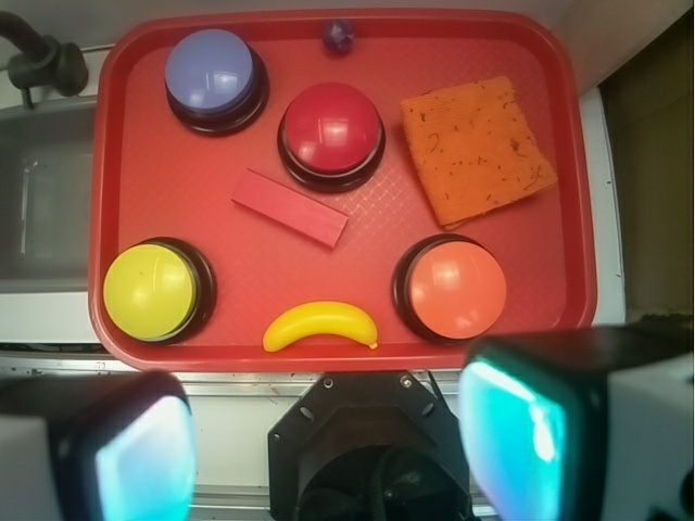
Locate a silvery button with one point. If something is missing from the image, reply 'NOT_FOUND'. NOT_FOUND
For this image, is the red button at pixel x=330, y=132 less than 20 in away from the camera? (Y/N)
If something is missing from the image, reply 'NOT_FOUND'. Y
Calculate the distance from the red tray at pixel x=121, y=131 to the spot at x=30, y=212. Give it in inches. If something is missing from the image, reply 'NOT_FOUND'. 4.3 in
